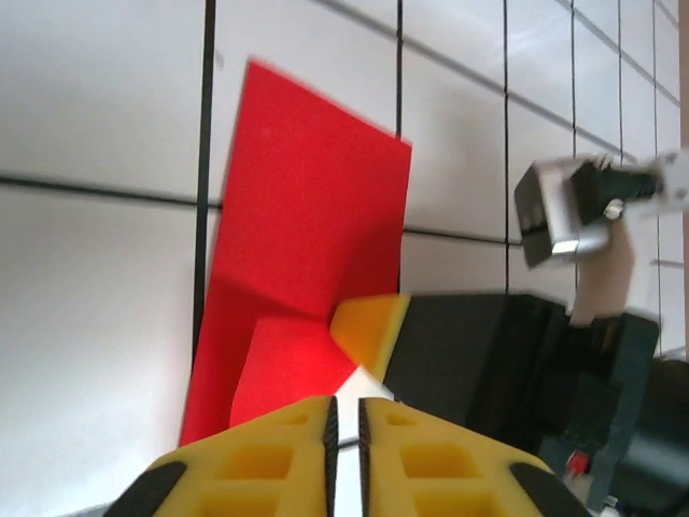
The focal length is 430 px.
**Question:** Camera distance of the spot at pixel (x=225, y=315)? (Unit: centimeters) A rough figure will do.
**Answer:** The spot at pixel (x=225, y=315) sits about 16 cm away.

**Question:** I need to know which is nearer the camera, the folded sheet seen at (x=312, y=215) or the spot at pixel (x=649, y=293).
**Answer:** I'd say the folded sheet seen at (x=312, y=215).

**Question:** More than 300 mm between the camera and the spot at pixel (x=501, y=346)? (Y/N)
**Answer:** N

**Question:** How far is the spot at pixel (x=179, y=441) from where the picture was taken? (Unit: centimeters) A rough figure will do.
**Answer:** 15 cm or so.

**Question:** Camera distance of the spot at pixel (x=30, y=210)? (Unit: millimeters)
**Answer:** About 123 mm.

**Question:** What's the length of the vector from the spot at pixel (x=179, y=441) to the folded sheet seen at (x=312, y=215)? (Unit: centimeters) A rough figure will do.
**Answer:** approx 10 cm

